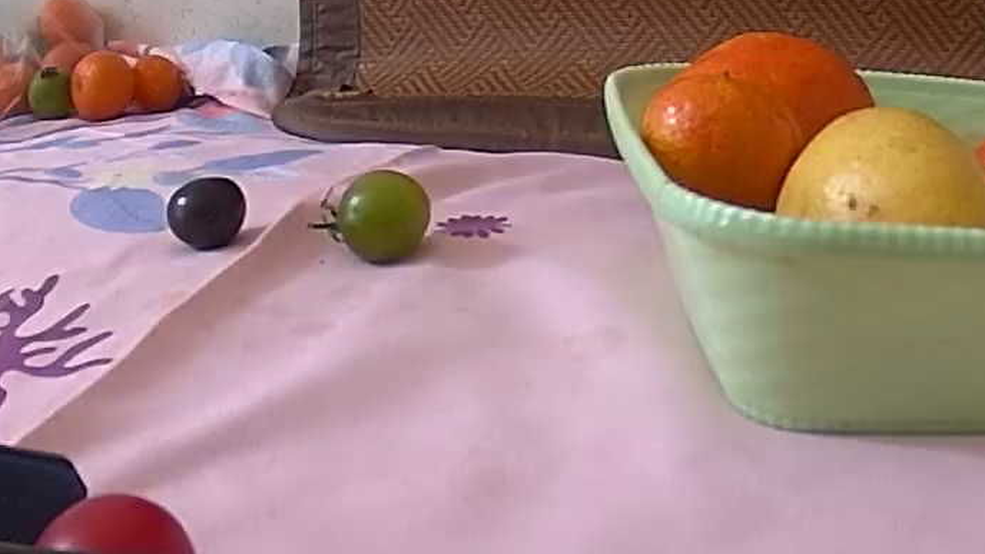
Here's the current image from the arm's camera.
Q1. To centre the yellow fruit near x=886, y=161 in the frame, would a left or right pan of the camera help?
A1. right

Q2. Reading this image like a line of English text, which would you reach first, the green fruit near x=378, y=212 or the yellow fruit near x=886, y=161?
A2. the green fruit

